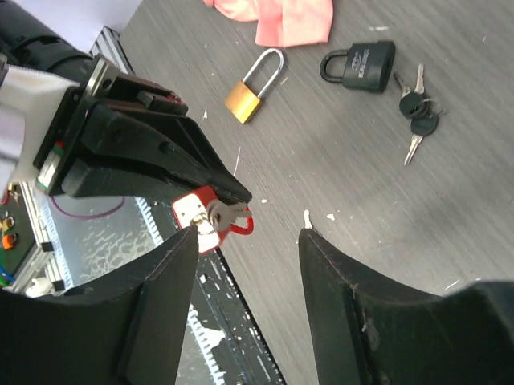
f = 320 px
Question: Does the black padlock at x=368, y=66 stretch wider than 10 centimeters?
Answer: No

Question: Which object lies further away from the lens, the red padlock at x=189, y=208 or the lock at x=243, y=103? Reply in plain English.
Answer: The lock is the farther one.

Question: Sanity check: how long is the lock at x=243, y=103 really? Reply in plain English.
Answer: Around 11.4 centimeters long.

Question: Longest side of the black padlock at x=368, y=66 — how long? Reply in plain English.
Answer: About 8.8 centimeters, I think.

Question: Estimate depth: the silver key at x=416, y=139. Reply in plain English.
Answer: 35.9 centimeters or so.

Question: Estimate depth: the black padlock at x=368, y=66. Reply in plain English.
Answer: That's 36.5 centimeters.

